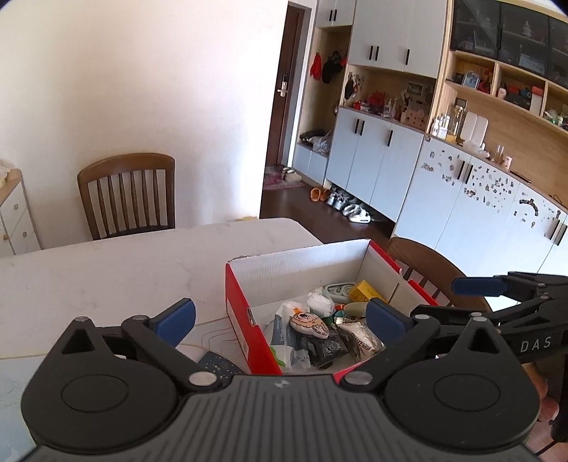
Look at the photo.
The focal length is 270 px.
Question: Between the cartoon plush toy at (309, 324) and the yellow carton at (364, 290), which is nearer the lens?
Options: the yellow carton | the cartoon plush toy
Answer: the cartoon plush toy

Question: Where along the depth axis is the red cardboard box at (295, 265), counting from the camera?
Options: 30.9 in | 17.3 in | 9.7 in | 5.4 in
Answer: 17.3 in

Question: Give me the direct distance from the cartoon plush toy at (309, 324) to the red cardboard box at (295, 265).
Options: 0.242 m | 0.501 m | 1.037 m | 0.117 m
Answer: 0.117 m

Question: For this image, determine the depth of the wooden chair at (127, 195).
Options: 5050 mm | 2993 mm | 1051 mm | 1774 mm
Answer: 1051 mm

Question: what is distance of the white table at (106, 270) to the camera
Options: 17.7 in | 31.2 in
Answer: 17.7 in

